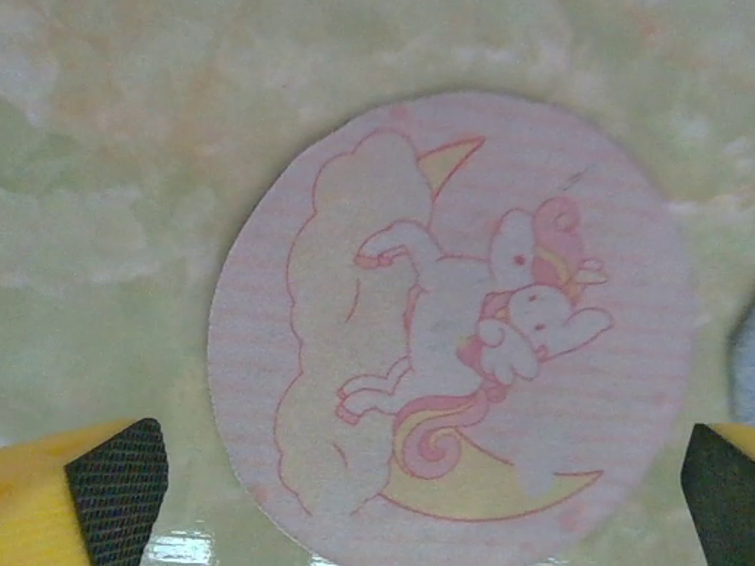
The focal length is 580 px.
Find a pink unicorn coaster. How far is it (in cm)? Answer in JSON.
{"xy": [452, 329], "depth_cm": 20.3}
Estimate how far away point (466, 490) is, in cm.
21.2
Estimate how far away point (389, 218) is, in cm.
19.4
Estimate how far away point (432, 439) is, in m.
0.207
